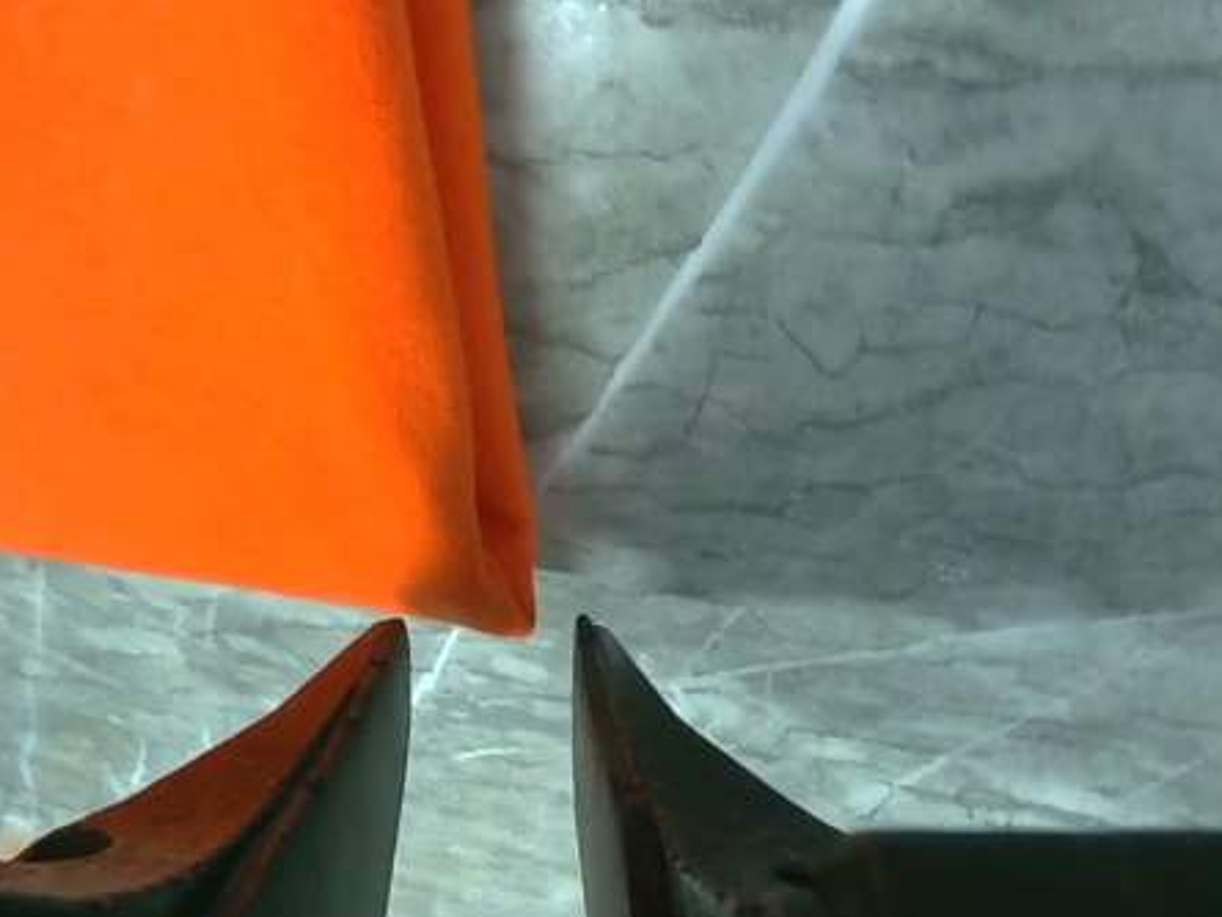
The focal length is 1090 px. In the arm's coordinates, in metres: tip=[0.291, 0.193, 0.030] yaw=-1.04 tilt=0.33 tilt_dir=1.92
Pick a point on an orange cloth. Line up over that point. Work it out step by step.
Orange cloth: at (59, 229)
Spot straight below the gripper: (493, 632)
Offset right in the image ≈ -0.050 m
Offset up in the image ≈ 0.056 m
Image right, in the arm's axes = (cos(yaw), sin(yaw)) = (cos(-1.04), sin(-1.04)) = (0.506, -0.862)
Image up, in the arm's axes = (-sin(yaw), cos(yaw)) = (0.862, 0.506)
Move = offset right × image right + offset up × image up = -0.050 × (0.506, -0.862) + 0.056 × (0.862, 0.506) = (0.023, 0.071) m
New position = tip + move = (0.291, 0.193) + (0.023, 0.071) = (0.314, 0.264) m
Distance to move = √(0.023² + 0.071²) = 0.075 m
Lined up to begin with (within 0.02 m)? 0.075 ≥ 0.02, so no
